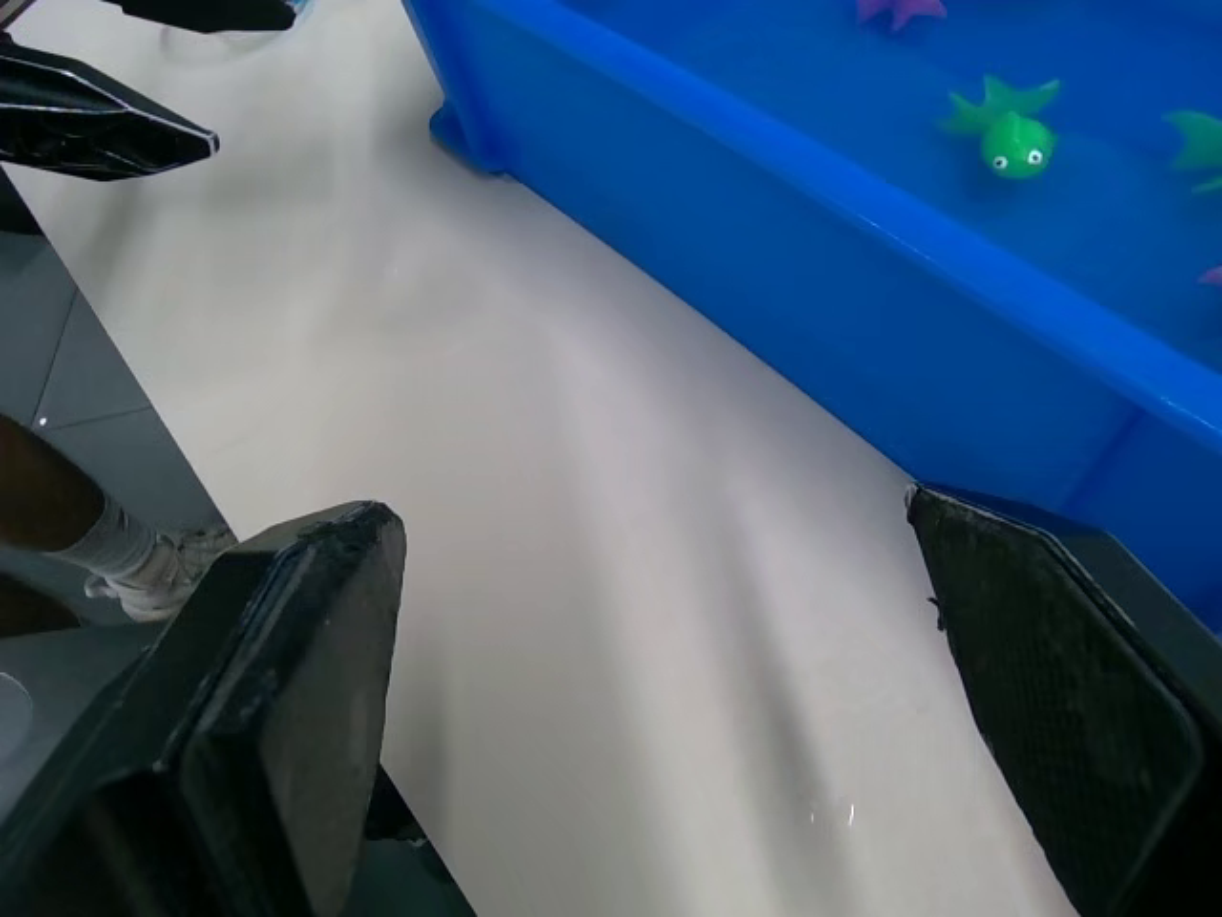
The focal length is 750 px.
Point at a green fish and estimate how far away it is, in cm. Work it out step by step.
Location: (1016, 144)
Endpoints: (942, 124), (1049, 130)
Size in pixels = √((1049 - 942)² + (130 - 124)²) = 107 px
True size ≈ 3.0 cm
Depth = focal length · true size / size in pixels = 750 · 3.0 / 107 = 21.0 cm
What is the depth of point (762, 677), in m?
0.174
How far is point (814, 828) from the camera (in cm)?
15.8
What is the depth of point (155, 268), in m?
0.293
